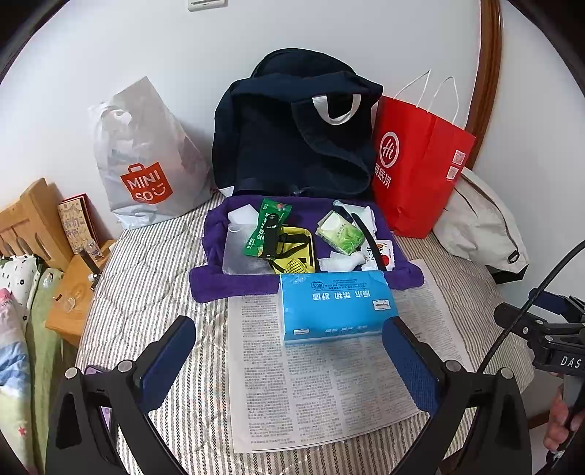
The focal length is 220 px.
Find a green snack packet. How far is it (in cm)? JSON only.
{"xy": [336, 231], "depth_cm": 39.0}
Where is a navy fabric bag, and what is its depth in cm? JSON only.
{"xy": [279, 142], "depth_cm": 46.6}
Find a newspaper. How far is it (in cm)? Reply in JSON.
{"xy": [305, 395], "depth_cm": 24.0}
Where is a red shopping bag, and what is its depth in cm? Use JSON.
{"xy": [423, 152], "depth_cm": 32.3}
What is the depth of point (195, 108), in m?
0.425
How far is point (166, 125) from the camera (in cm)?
29.8
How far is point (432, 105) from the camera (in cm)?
44.4
